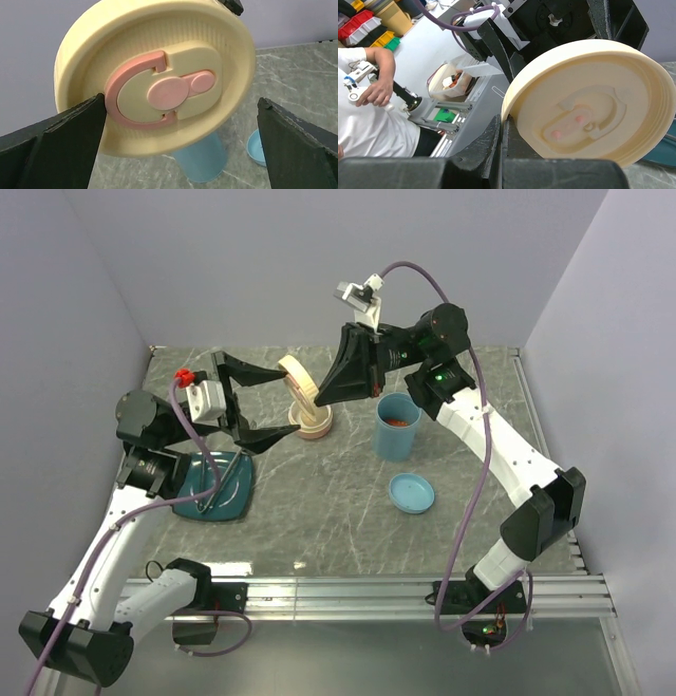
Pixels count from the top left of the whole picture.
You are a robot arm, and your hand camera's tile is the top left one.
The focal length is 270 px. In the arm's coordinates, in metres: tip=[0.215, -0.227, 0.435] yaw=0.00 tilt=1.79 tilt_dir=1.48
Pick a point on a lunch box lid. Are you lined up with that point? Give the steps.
Lunch box lid: pixel (158, 97)
Going straight down, the gripper lands at: (181, 103)
Gap right in the picture ≈ -0.011 m
Gap up in the picture ≈ 0.002 m
Picture right, in the arm's axes = (cos(yaw), sin(yaw)) = (cos(0.00), sin(0.00)) = (1.000, 0.000)
Picture up, in the arm's axes = (-sin(yaw), cos(yaw)) = (0.000, 1.000)
Move = gap right × picture right + gap up × picture up = -0.011 × (1.000, 0.000) + 0.002 × (0.000, 1.000) = (-0.011, 0.002) m
New position = tip + move = (0.215, -0.227) + (-0.011, 0.002) = (0.204, -0.225) m
Distance to move = √((-0.011)² + 0.002²) = 0.011 m
Lined up (within 0.02 m)? 0.011 < 0.02, so yes
